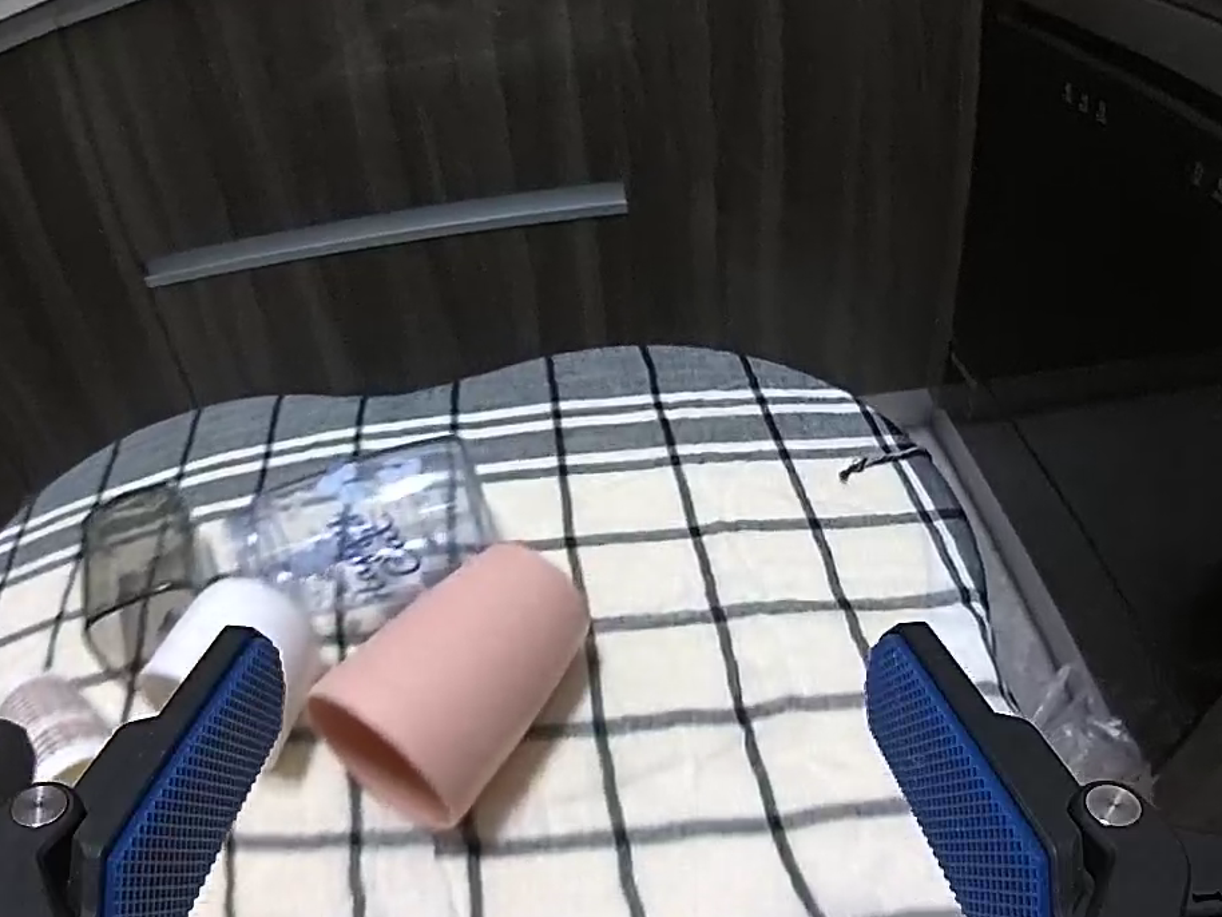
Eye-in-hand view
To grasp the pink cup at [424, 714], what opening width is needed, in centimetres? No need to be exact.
About 7 cm, judging by the image.

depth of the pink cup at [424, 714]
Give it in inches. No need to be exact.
It's roughly 10 in from the lens.

